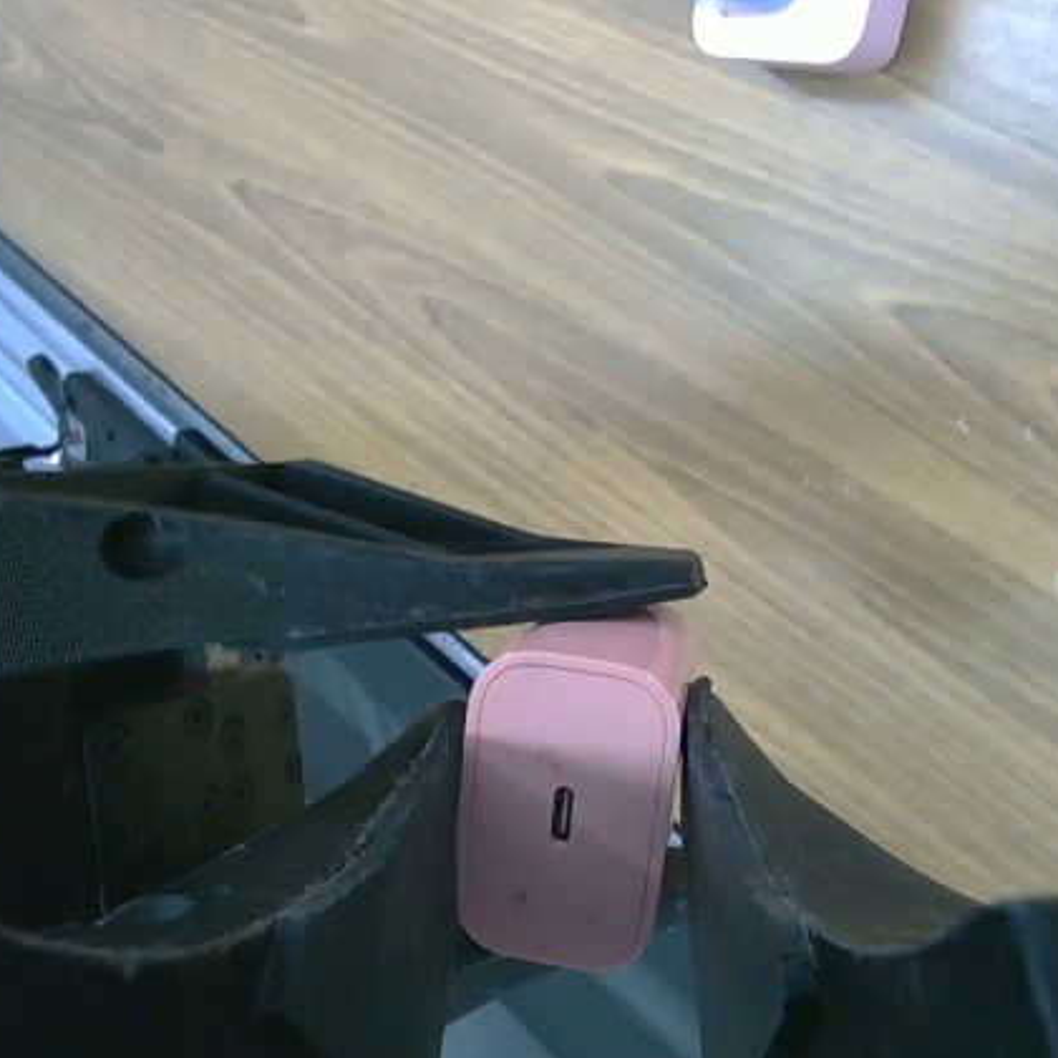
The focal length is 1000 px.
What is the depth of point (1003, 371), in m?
0.239
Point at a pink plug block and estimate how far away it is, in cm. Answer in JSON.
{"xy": [845, 21], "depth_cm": 21.4}
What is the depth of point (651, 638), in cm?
14.2
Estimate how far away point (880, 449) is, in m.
0.264
